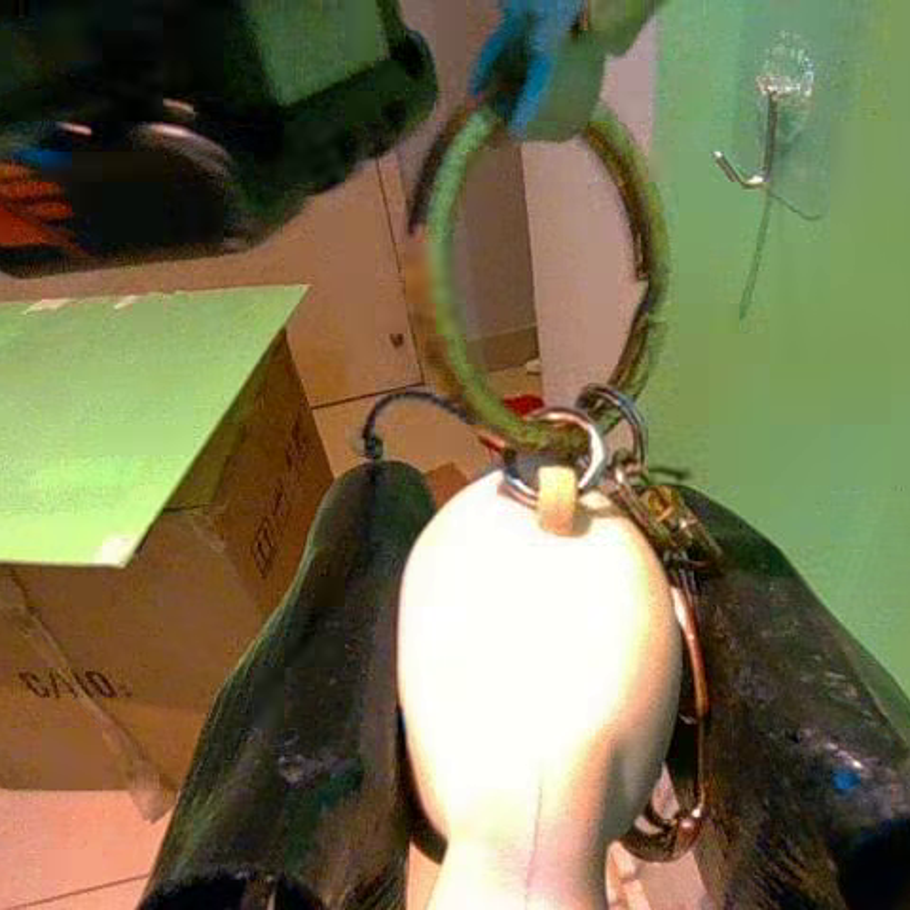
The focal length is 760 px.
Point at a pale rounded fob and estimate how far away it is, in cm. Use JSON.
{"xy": [539, 639], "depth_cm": 6.5}
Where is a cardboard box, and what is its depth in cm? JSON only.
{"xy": [72, 643], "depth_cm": 71.2}
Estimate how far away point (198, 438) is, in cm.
64.1
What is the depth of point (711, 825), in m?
0.07
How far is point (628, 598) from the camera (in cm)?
6.8
